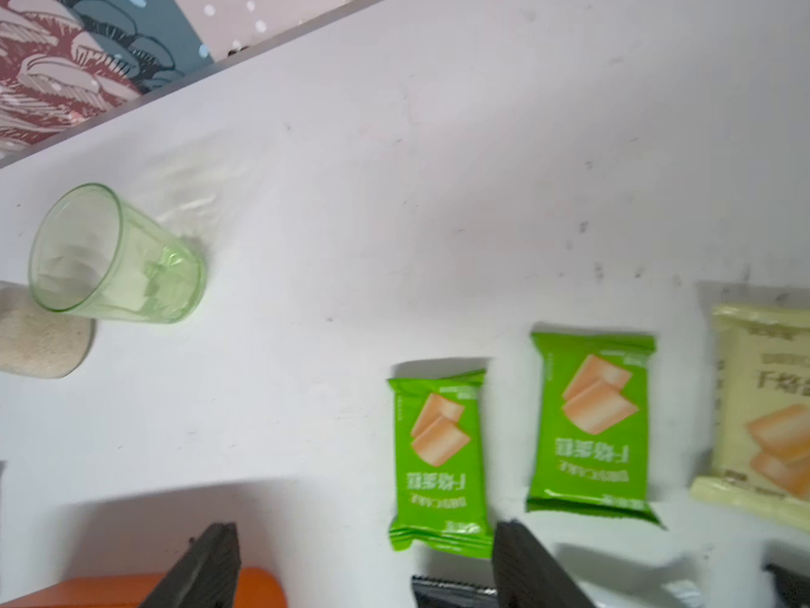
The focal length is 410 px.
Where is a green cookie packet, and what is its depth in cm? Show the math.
Pixel: (439, 423)
Endpoints: (397, 468), (482, 464)
Apparent span = √((482 − 397)² + (468 − 464)²) = 85 px
Real span ≈ 4.2 cm
Distance from the camera = focal length × real span / apparent span = 410 × 4.2 / 85 = 20.3 cm
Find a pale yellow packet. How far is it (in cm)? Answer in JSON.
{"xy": [793, 356], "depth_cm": 16.7}
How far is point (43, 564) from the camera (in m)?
0.287
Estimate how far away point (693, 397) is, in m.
0.186
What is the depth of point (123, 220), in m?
0.224
